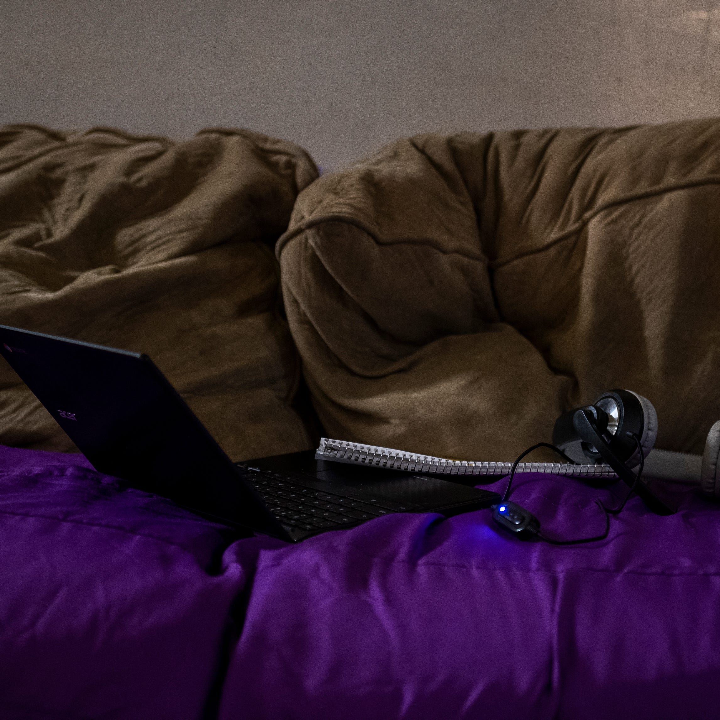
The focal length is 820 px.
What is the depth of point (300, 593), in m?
0.491
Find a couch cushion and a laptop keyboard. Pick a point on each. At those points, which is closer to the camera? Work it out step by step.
Couch cushion: pixel (617, 280), depth ≈ 86.3 cm
Laptop keyboard: pixel (314, 503), depth ≈ 63.7 cm
Compare the depths: 63.7 < 86.3
Answer: laptop keyboard
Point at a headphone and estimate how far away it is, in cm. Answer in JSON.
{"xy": [631, 449], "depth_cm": 68.8}
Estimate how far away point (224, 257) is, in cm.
99.3
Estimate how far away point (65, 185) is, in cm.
107.1
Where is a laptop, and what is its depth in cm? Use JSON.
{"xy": [189, 452], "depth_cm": 52.2}
